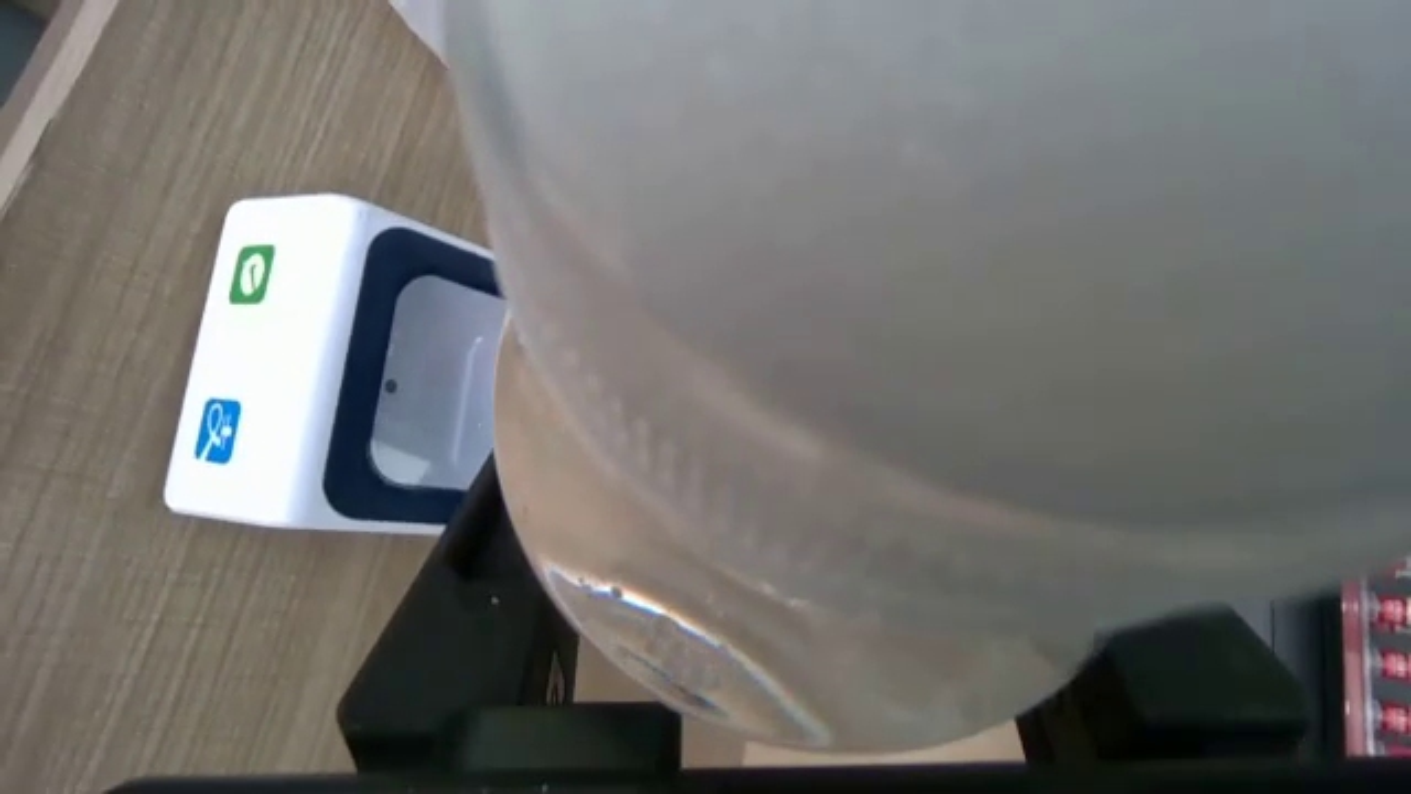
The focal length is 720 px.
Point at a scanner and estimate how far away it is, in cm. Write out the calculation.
Position in the image: (329, 376)
Edges: (315, 527), (379, 207)
Apparent span = √((379 − 315)² + (527 − 207)²) = 326 px
Actual span ≈ 8.7 cm
Depth = focal length × actual span ÷ apparent span = 720 × 8.7 ÷ 326 = 19.2 cm
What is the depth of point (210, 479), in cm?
19.0
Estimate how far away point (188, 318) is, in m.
0.20
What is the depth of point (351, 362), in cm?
18.8
